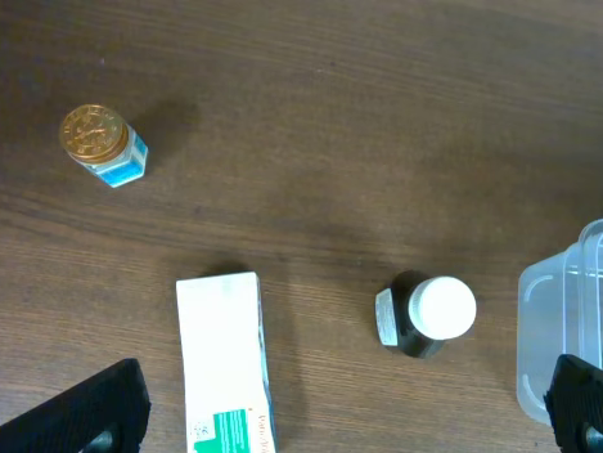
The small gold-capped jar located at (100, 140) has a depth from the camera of 26.6 cm.
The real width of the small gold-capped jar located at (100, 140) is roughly 3.8 cm.
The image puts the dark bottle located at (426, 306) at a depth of 20.1 cm.
